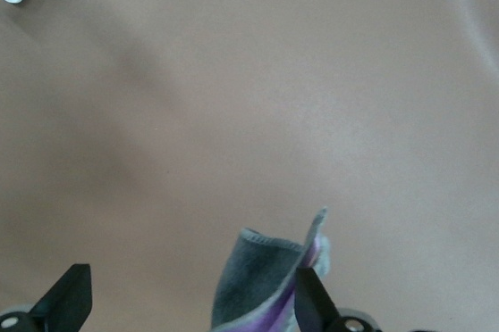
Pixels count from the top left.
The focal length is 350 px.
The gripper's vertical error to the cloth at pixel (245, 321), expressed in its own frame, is 2.5 cm down.
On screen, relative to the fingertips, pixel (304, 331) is lower.
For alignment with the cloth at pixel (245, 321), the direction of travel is right.
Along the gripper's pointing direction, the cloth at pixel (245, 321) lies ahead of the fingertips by 1.2 cm.
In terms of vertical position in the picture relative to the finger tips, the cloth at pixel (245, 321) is further down.
